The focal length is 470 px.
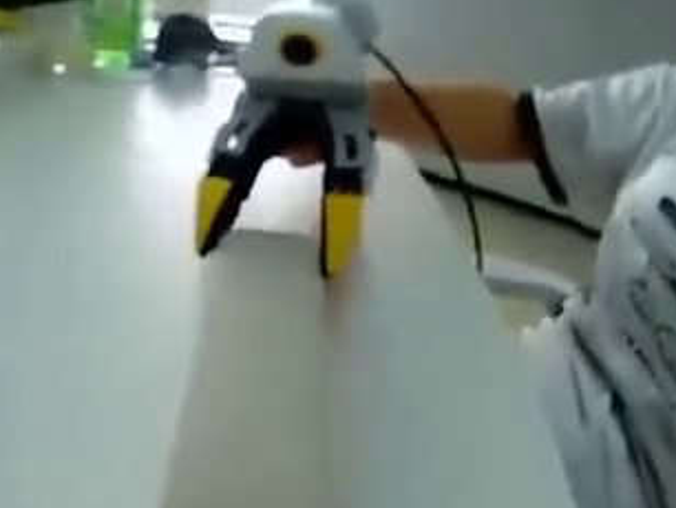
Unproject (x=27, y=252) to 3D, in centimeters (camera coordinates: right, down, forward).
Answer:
(-19.4, -0.8, 24.8)

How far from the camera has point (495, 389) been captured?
253 millimetres

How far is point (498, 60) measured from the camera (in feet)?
7.48

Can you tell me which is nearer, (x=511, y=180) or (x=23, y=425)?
(x=23, y=425)

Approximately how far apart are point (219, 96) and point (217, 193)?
0.42 m

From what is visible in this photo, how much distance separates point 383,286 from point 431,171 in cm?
231.1

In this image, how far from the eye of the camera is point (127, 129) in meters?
0.45

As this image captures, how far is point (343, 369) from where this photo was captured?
23.3 centimetres

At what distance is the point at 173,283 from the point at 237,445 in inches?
5.29

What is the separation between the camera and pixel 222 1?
6.838 ft

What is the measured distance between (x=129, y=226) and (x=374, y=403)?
7.91 inches

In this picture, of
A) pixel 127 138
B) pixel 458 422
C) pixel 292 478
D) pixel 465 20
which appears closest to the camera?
pixel 292 478

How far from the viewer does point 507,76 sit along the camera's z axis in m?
2.33

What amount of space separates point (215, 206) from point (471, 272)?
0.682 feet

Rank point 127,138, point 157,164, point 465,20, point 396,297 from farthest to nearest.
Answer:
1. point 465,20
2. point 127,138
3. point 157,164
4. point 396,297

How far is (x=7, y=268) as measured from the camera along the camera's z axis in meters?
0.23

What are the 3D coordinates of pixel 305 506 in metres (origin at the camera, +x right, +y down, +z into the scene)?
(-0.007, 0.080, 0.133)

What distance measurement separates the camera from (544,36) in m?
2.20

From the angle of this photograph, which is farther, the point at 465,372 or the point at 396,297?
the point at 396,297

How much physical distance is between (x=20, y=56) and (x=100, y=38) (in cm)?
15.1

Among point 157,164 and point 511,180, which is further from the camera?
point 511,180

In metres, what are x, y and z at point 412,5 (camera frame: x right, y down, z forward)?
(0.462, -1.287, 2.146)

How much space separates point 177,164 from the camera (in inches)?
15.55
